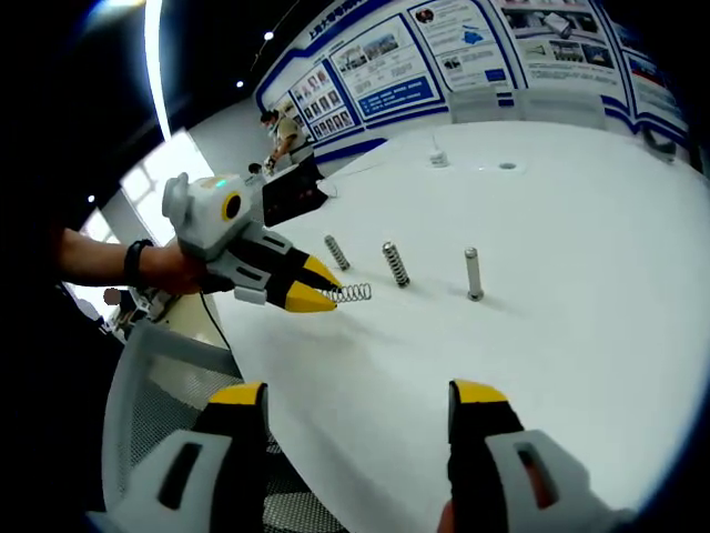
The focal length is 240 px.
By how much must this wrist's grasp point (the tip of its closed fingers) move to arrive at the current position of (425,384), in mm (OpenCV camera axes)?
(51, 30, 49)

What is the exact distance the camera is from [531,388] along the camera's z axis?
0.127 metres

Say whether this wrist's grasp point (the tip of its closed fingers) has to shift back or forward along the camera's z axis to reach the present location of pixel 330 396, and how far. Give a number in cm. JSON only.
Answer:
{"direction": "forward", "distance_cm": 7.5}

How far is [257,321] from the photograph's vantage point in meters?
0.346

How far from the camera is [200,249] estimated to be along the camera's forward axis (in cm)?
17.1

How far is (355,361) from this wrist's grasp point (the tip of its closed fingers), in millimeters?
99

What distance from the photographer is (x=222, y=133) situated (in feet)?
10.946

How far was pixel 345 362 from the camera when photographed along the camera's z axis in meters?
0.225

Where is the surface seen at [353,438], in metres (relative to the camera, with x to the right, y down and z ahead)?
(-0.005, 0.136, 0.161)

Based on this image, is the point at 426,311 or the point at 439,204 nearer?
the point at 426,311

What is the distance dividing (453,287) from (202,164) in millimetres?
4757

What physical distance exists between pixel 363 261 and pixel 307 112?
3700 millimetres

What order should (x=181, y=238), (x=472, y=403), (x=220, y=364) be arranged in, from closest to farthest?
(x=472, y=403) < (x=181, y=238) < (x=220, y=364)

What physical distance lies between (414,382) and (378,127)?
116.56 inches

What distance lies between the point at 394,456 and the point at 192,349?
309mm

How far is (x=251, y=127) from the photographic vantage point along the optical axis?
3.663m

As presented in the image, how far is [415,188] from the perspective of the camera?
0.464m

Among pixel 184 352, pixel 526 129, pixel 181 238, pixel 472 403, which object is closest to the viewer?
pixel 472 403

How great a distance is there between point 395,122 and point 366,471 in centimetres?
287.7

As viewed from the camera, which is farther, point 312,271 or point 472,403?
point 312,271

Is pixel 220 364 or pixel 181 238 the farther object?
pixel 220 364

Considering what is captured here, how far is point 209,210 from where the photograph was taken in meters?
0.157

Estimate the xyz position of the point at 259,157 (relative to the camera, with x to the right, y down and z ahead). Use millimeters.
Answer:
(-2010, -2371, 3956)

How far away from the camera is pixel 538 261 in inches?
8.01

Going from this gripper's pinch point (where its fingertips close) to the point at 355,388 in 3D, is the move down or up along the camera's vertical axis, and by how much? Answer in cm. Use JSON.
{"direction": "down", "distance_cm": 4.3}

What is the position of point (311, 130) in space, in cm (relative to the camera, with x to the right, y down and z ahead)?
(-78.1, -235.7, 322.8)

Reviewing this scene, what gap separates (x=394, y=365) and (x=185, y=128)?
506.7cm
